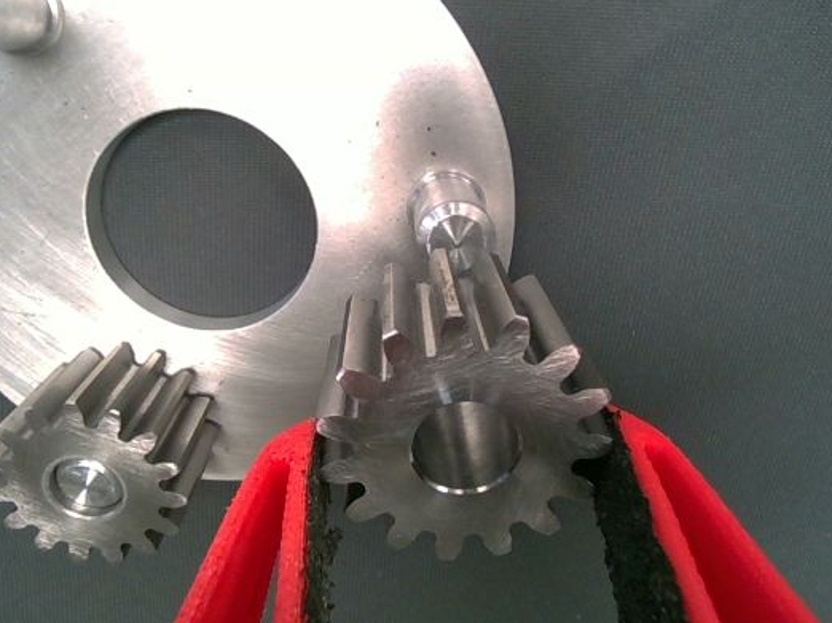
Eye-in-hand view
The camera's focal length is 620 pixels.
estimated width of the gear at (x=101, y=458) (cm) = 3.9
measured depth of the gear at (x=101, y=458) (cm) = 12.6
